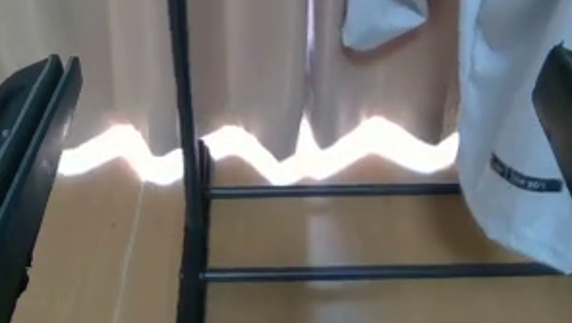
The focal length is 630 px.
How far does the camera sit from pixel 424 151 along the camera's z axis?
1107mm

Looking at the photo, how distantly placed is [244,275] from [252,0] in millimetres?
399

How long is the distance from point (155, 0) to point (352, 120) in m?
0.385

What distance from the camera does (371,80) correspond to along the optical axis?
101.6 centimetres

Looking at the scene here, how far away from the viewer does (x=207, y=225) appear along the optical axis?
1004 mm

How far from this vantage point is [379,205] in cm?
103.6

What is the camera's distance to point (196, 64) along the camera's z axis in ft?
3.168

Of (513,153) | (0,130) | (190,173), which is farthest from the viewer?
(190,173)

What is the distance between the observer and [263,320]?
894 mm

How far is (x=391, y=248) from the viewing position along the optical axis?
0.981 m

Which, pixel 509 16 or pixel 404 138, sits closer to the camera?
pixel 509 16

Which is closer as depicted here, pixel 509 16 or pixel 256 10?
pixel 509 16

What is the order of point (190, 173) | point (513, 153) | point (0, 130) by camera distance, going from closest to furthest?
point (0, 130), point (513, 153), point (190, 173)

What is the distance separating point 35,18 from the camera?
0.899 m

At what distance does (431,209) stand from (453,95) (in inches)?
7.39

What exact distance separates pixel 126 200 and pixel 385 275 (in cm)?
43.4

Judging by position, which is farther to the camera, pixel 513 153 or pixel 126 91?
pixel 126 91

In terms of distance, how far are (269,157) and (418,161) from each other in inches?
10.12

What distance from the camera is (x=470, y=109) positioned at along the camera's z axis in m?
0.739

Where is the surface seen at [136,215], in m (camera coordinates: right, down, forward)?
(-0.246, 0.086, 1.025)

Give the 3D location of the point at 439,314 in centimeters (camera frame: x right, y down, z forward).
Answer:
(21.0, 20.9, 90.7)

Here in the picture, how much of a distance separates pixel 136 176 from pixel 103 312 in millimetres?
257

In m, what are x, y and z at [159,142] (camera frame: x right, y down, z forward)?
(-0.220, -0.034, 1.074)
